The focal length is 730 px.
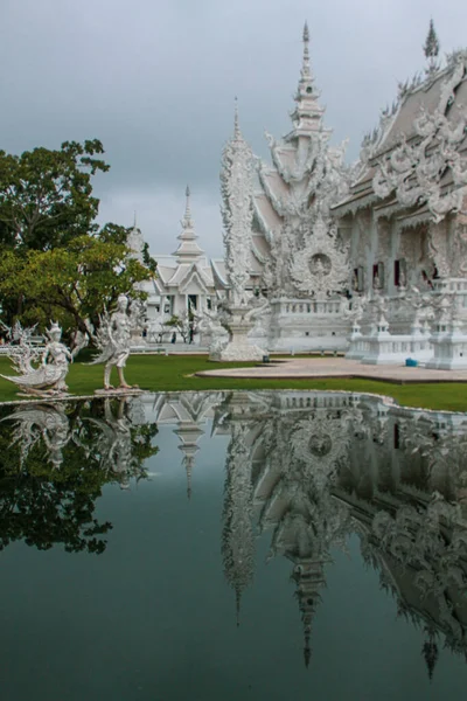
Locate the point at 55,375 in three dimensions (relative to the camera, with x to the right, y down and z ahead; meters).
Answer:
(-3.07, 0.43, 12.55)

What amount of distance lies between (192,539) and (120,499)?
3.72 feet

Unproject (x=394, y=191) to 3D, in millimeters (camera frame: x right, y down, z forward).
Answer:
(6442, -6395, 29219)

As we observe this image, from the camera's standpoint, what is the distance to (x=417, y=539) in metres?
4.43

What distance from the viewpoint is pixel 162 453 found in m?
7.29

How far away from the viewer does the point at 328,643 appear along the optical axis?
3168 mm

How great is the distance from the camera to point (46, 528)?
186 inches

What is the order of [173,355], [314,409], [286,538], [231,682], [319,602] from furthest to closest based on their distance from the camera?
[173,355] → [314,409] → [286,538] → [319,602] → [231,682]

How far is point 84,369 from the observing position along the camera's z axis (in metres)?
20.5

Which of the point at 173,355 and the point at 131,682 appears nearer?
the point at 131,682

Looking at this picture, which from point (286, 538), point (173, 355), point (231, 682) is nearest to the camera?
point (231, 682)

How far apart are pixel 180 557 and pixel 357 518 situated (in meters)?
1.33

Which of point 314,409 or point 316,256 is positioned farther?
point 316,256

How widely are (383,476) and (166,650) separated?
10.9ft

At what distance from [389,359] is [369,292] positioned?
38.3 feet

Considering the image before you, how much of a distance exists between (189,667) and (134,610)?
59 centimetres

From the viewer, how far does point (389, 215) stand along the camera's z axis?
96.8ft

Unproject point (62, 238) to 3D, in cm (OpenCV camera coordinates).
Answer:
(-718, -468, 3056)

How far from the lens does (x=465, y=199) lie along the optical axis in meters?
25.6

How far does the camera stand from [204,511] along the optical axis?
5.18 metres

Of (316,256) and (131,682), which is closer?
(131,682)

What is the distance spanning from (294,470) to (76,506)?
1928 millimetres

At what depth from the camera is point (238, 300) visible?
22938 mm
